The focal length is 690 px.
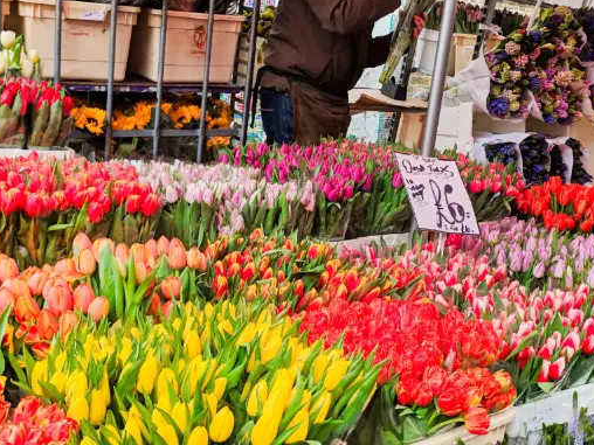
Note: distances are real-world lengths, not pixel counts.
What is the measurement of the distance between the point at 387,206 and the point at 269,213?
0.50 metres

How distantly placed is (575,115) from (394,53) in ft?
4.01

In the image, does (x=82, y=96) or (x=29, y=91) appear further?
(x=82, y=96)

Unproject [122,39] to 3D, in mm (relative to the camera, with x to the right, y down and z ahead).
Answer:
(-778, -819, 3052)

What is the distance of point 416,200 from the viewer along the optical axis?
62.7 inches

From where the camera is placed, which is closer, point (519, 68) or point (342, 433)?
point (342, 433)

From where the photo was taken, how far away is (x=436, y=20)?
4.25 metres

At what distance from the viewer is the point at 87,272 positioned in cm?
123

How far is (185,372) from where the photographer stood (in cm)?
91

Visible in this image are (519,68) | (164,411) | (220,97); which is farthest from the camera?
(220,97)

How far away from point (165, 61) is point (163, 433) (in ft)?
8.75

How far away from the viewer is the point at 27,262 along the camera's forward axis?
1.42 m

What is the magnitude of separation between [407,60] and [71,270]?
3354 mm

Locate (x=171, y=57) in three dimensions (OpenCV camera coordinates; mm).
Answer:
(-598, -787, 3260)

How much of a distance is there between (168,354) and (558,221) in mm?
1628

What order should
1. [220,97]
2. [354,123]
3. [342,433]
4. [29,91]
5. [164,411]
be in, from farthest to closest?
[354,123]
[220,97]
[29,91]
[342,433]
[164,411]

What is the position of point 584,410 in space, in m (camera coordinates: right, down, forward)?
(0.52, 0.34, 1.23)

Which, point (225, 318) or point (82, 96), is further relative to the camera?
point (82, 96)

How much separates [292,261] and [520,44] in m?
2.13

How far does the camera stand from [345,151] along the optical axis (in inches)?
90.5

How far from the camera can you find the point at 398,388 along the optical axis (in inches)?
42.5

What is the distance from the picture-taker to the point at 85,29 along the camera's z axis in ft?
9.59

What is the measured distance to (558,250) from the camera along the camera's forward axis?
1932 mm
